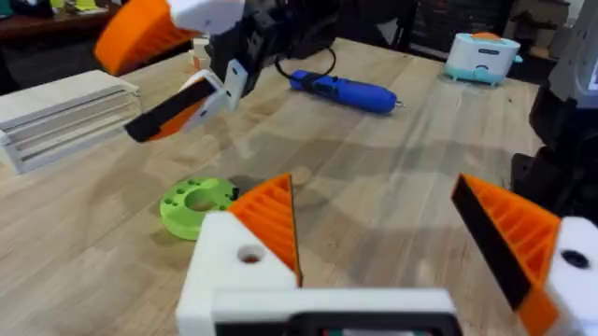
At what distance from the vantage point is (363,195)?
0.436m

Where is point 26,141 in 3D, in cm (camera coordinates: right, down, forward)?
(-33.9, -3.8, 42.7)

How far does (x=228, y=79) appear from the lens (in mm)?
315

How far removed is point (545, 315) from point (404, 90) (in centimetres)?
64.9

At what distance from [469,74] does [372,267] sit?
0.604 metres

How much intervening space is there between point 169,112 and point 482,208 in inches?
10.35

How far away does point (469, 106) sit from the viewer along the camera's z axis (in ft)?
2.220

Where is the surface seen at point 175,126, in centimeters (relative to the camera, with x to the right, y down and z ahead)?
(-11.6, -4.3, 32.4)

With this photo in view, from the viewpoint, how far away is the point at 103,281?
12.22 inches

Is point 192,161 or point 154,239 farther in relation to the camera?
point 192,161

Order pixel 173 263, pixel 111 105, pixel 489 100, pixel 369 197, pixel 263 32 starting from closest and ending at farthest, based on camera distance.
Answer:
pixel 263 32 → pixel 173 263 → pixel 369 197 → pixel 111 105 → pixel 489 100

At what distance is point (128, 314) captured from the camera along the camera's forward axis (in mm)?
288

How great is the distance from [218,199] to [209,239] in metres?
0.249

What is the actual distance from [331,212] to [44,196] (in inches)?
13.03

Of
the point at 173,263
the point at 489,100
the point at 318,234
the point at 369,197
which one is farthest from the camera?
the point at 489,100

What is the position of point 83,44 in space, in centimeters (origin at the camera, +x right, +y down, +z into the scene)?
(-196.9, -117.6, 314.6)

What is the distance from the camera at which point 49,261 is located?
0.322 meters

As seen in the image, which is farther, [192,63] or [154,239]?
[192,63]

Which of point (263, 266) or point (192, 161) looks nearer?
point (263, 266)

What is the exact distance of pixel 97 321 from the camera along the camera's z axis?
0.923 ft

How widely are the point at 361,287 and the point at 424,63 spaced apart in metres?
0.707

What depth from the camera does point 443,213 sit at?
422mm

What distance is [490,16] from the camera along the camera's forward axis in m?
1.595
